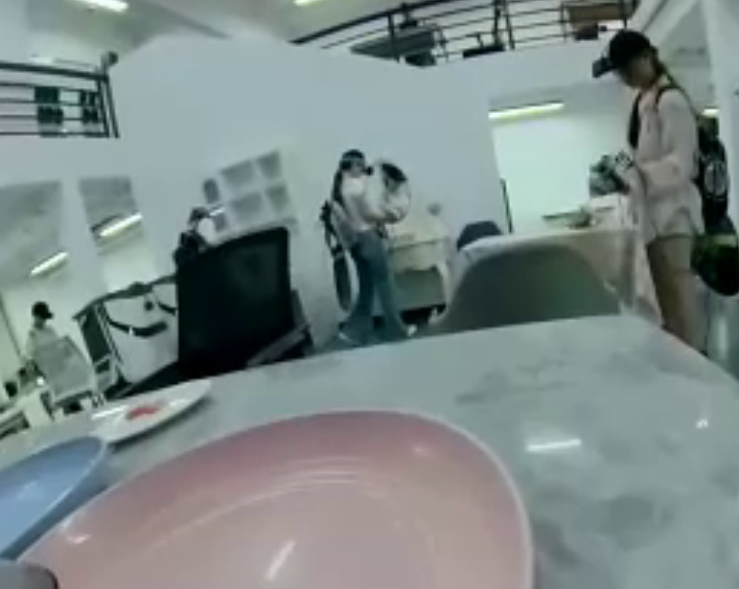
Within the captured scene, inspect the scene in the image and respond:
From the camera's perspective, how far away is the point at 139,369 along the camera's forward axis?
3.787 meters

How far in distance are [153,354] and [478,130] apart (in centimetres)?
339.2

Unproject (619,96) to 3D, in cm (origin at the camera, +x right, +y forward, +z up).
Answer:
(307.4, 514.3, 282.0)

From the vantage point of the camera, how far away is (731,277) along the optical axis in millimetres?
1491

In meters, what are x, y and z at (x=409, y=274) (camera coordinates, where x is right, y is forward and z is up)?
(0.347, 3.932, 0.182)

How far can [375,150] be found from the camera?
4.023 m

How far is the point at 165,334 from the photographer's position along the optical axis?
4101 millimetres

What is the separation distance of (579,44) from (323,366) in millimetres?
5669

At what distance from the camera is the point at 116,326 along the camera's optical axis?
12.268 ft

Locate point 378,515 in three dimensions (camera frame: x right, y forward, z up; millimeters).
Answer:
(0, 150, -81)

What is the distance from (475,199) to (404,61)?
100.81 inches

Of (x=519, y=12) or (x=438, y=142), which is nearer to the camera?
(x=438, y=142)

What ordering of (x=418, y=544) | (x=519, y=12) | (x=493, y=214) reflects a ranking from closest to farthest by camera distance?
1. (x=418, y=544)
2. (x=493, y=214)
3. (x=519, y=12)

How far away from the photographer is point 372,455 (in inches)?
7.65

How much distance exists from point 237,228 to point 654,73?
3.754 m

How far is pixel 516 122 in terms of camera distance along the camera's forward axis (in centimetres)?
559.5

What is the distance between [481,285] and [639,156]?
3.879ft

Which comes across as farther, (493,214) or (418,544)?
(493,214)

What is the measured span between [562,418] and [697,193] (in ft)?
5.695

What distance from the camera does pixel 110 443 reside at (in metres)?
0.420

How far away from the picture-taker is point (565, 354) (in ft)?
1.055

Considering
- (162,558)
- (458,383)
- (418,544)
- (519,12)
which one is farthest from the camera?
(519,12)

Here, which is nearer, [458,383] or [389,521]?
[389,521]
